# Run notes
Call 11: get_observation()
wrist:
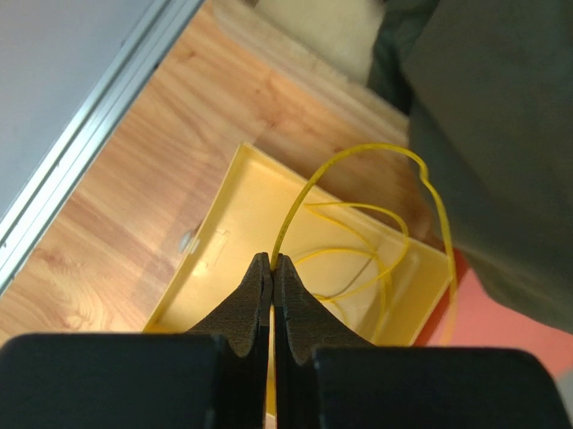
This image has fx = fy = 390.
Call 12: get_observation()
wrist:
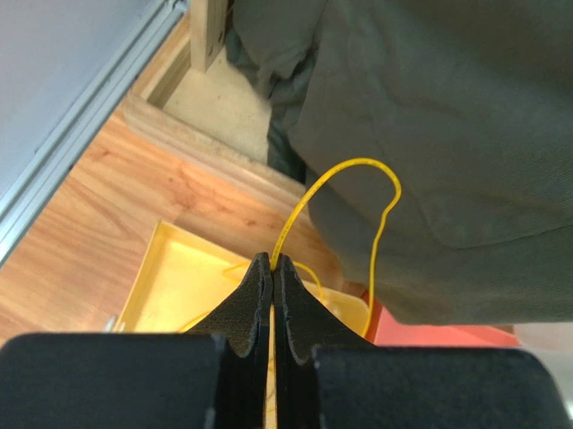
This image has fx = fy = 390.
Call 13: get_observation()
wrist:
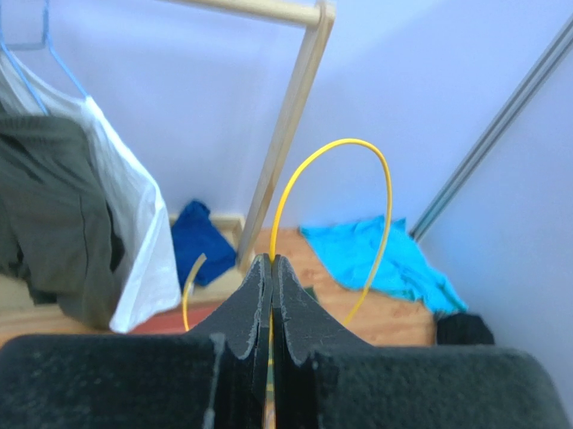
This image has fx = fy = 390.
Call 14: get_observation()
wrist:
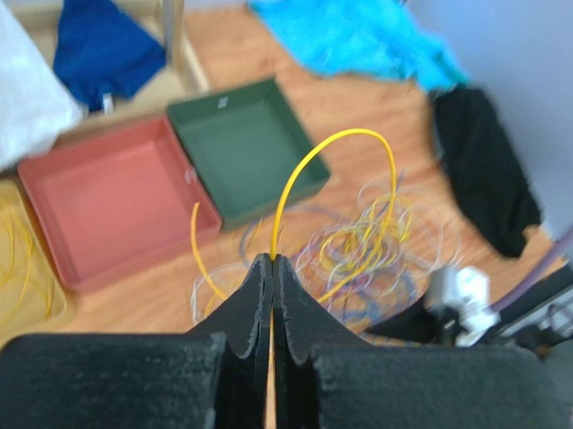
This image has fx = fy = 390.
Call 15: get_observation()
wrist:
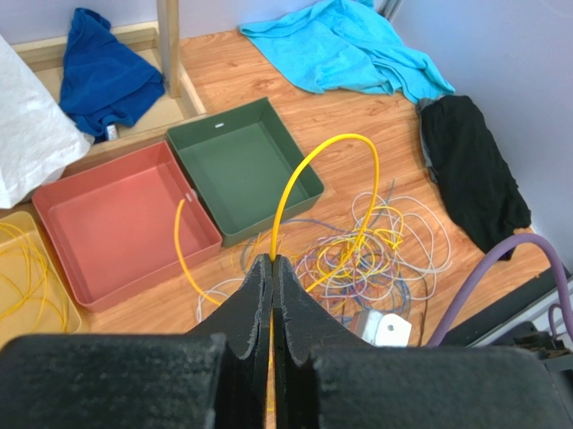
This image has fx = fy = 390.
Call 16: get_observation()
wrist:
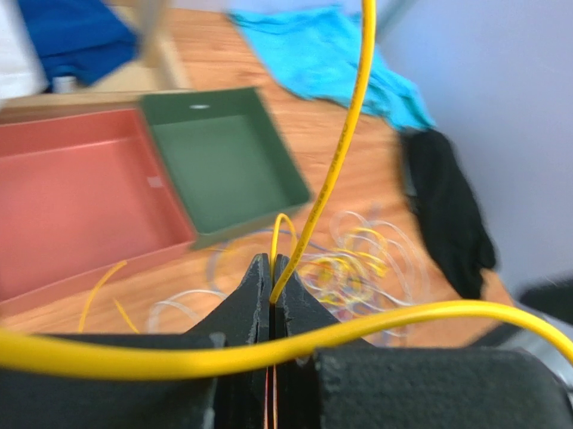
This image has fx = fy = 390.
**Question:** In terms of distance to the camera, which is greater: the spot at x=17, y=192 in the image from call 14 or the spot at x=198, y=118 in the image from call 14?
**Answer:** the spot at x=198, y=118 in the image from call 14

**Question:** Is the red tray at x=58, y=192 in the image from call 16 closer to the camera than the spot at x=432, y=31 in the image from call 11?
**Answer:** no

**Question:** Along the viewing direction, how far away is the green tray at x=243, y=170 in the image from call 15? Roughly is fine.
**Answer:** 66 centimeters

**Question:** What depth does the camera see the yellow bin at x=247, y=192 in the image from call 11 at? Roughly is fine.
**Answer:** 35 centimeters

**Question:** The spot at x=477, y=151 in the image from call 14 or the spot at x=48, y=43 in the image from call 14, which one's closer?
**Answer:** the spot at x=48, y=43 in the image from call 14

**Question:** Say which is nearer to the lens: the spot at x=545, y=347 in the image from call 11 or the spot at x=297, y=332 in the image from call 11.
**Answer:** the spot at x=297, y=332 in the image from call 11

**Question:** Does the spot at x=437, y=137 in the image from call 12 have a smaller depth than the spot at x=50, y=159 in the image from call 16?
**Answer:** yes

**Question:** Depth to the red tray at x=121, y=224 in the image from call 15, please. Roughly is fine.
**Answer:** 58 centimeters

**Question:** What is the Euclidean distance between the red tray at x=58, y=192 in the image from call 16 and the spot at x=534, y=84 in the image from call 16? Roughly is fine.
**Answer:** 78 centimeters

